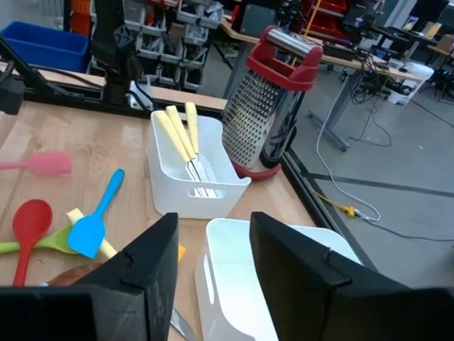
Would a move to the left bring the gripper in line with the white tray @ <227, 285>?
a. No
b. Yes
a
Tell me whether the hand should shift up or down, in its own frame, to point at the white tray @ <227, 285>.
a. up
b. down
b
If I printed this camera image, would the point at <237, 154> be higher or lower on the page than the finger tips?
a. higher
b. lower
a
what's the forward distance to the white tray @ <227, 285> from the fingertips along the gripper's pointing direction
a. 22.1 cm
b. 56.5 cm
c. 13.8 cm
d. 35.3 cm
a
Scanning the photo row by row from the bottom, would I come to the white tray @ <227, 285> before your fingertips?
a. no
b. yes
b
